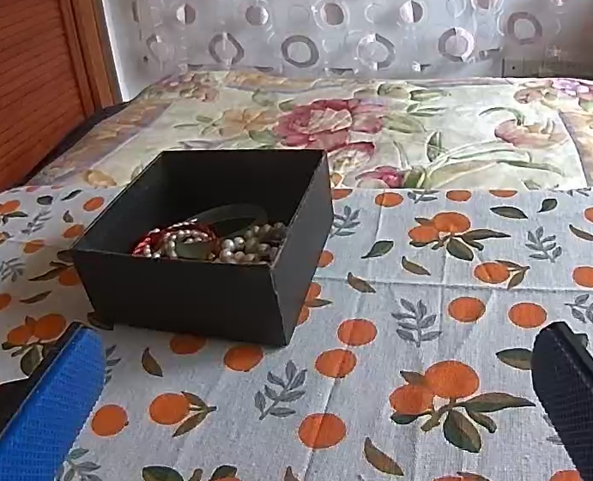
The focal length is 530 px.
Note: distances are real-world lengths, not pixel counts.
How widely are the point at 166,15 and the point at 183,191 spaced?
2.058m

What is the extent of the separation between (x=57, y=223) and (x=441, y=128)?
35.23 inches

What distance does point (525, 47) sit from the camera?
1883 millimetres

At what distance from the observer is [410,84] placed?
132.8 centimetres

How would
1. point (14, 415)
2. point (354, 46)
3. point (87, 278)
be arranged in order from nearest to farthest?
point (14, 415), point (87, 278), point (354, 46)

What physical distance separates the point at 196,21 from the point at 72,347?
90.30 inches

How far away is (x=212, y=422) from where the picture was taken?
24.7 centimetres

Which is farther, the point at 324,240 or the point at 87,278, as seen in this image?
the point at 324,240

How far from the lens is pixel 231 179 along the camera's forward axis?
0.374 metres

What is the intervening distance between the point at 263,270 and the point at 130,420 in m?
0.105

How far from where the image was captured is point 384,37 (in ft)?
6.599

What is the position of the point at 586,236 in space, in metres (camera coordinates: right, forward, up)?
(0.193, 0.317, -0.001)

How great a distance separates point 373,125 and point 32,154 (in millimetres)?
834

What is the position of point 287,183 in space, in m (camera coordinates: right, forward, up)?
(-0.006, 0.361, 0.039)

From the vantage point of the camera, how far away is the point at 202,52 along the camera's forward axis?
2.214 m

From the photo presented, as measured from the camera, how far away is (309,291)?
32.0cm

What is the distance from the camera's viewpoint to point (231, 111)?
1.334 metres

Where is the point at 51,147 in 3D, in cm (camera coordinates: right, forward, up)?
(-63.7, 125.0, 22.5)

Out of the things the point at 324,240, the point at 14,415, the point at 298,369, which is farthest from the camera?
the point at 324,240

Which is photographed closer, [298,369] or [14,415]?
[14,415]

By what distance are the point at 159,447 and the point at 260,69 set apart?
213.9cm

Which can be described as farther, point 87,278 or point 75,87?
point 75,87

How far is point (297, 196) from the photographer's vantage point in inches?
14.25
